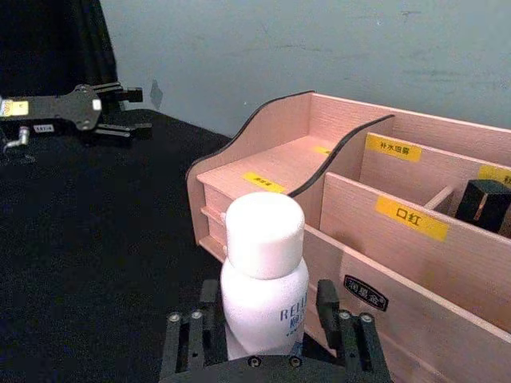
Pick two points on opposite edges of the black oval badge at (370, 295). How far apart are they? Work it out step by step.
Physical size ≈ 2.9 cm
Endpoints: (344, 278), (386, 306)
Size in the image = √((386 − 344)² + (306 − 278)²) = 50 px
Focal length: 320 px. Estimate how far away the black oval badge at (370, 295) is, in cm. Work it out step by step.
Depth = focal length × physical size ÷ size in the image = 320 × 2.9 ÷ 50 = 18.6 cm
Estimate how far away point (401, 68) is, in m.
0.37
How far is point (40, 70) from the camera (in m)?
0.81
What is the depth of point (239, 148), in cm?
33.6
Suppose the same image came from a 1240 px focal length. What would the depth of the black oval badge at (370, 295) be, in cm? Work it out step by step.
Depth = focal length × physical size ÷ size in the image = 1240 × 2.9 ÷ 50 = 71.9 cm
